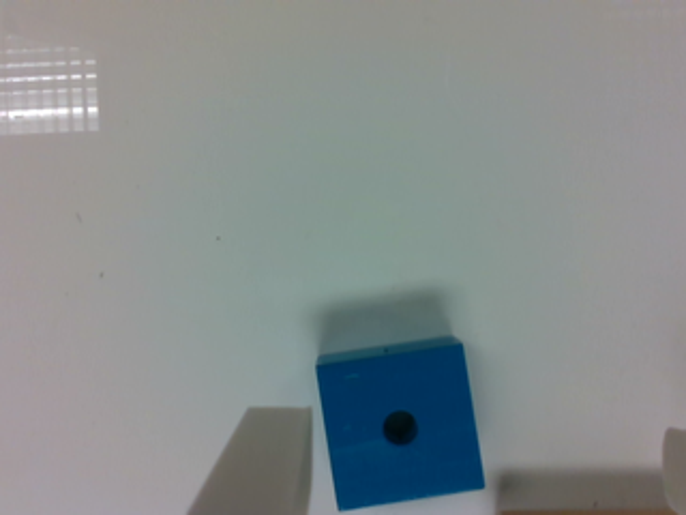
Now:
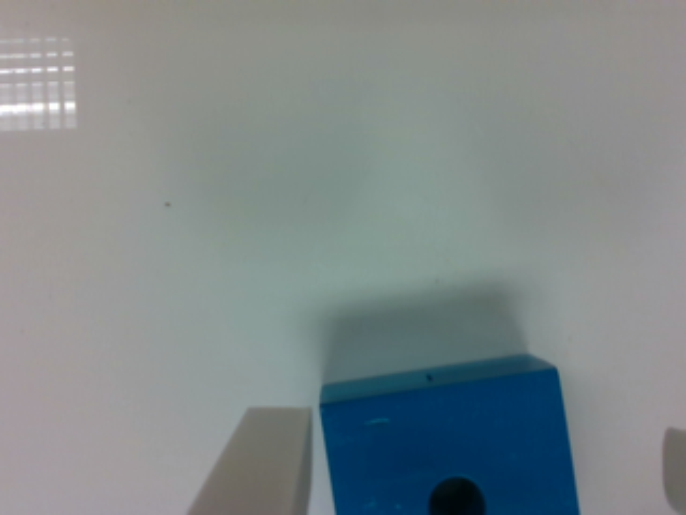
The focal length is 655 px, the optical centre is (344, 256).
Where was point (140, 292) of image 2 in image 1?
[200, 295]
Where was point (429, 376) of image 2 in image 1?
[386, 349]
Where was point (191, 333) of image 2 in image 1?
[234, 322]
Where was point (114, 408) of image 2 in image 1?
[184, 370]
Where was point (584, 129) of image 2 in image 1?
[488, 190]
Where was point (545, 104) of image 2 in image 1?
[463, 173]
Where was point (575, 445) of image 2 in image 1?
[482, 394]
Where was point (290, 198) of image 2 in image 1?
[297, 234]
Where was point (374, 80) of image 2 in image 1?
[352, 158]
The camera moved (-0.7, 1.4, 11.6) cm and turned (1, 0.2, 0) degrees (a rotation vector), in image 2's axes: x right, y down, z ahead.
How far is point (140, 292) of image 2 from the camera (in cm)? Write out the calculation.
Same point in image 1: (200, 295)
Lens distortion: small
Corrected for the turn = (200, 295) rotated by (-1, -0.2, 0) degrees = (197, 307)
Parallax in x = 197 - 140 = 57 px
Pixels from centre = 197 - 344 = -147 px
Depth = (focal length * move right - pixels from centre * move ahead) / parallax = (655 * (-0.7) - (-147) * 11.6) / 57 = (-458.5 - (-1705.2)) / 57 = 1246.7 / 57 = 21.9 cm
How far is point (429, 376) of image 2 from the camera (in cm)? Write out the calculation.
Same point in image 1: (386, 349)
Lens distortion: small
Corrected for the turn = (386, 349) rotated by (-1, -0.2, 0) degrees = (384, 361)
Parallax in x = 384 - 429 = -45 px
Pixels from centre = 384 - 344 = 40 px
Depth = (focal length * move right - pixels from centre * move ahead) / parallax = (655 * (-0.7) - 40 * 11.6) / (-45) = (-458.5 - 464) / (-45) = -922.5 / (-45) = 20.5 cm
